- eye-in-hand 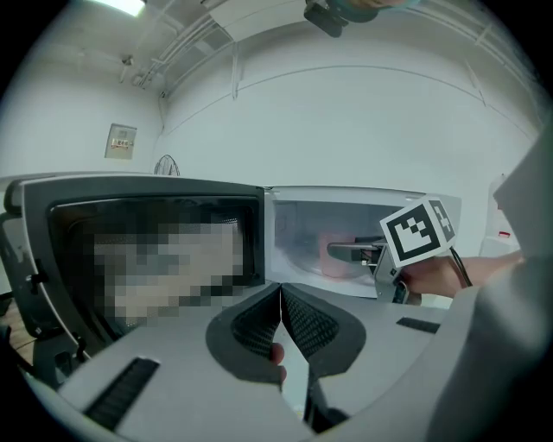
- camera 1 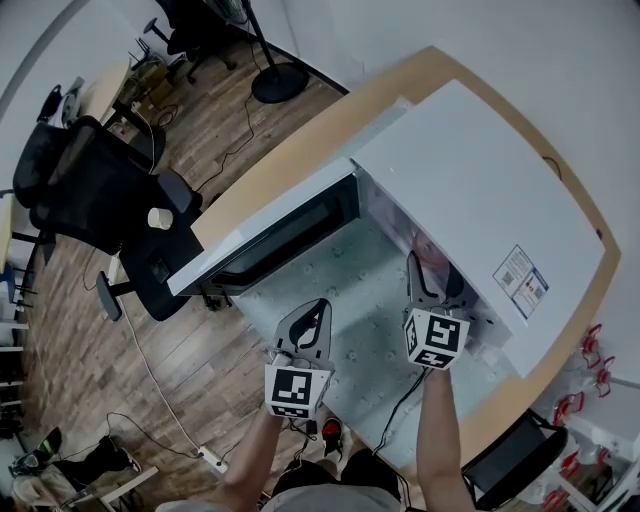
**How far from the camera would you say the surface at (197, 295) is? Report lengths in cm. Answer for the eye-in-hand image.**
17.3

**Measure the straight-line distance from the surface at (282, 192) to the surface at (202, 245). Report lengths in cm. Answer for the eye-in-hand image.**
18.2

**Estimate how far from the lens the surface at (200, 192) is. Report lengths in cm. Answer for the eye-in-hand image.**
15.2

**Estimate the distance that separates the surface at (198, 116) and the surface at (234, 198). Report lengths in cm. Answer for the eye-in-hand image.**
176.1

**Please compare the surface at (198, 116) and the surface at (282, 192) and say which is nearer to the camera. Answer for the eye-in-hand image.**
surface at (282, 192)

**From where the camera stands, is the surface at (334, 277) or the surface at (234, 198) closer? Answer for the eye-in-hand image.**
surface at (234, 198)

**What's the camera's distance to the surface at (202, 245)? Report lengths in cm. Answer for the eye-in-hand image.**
17.7

